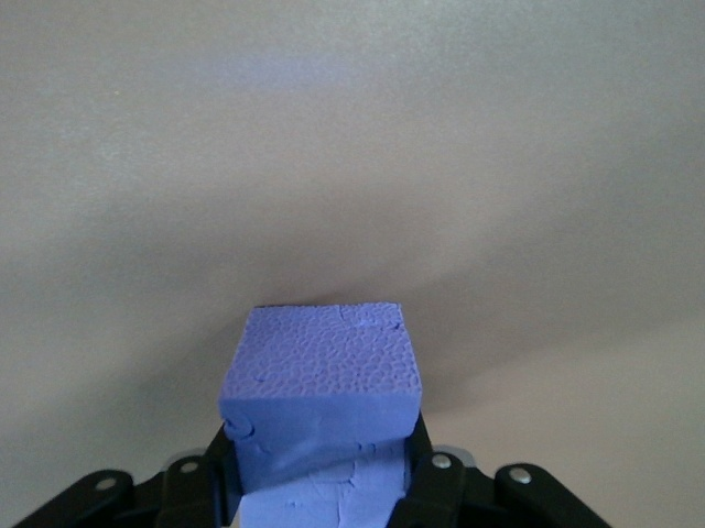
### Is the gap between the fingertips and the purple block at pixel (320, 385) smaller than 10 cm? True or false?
true

